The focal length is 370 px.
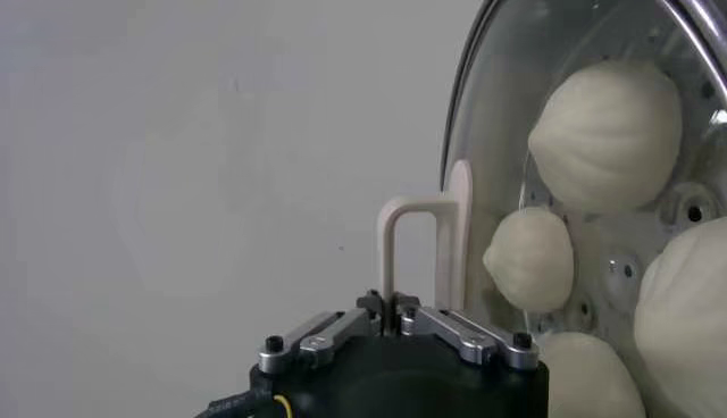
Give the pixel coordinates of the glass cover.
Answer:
[500, 136]

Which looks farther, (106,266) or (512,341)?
(106,266)

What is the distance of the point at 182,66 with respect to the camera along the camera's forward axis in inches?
19.42

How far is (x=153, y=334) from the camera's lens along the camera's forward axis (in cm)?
54.8

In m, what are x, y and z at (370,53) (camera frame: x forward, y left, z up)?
(0.499, -0.005, 0.212)

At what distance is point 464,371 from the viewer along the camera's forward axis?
0.476ft

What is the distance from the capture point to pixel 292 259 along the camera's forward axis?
0.536 metres

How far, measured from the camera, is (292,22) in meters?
0.489

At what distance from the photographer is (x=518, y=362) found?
0.149 metres

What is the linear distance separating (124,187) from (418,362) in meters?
0.519

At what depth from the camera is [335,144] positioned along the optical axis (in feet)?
1.688

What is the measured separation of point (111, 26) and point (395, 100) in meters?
0.386

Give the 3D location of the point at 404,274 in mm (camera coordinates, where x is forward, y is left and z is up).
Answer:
(547, -55, -90)

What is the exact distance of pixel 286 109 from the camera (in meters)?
0.505

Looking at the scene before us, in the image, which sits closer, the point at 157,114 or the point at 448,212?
the point at 448,212

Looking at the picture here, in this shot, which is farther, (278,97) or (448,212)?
(278,97)

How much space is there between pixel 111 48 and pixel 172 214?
23.1 cm

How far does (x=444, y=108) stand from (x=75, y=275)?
576 millimetres
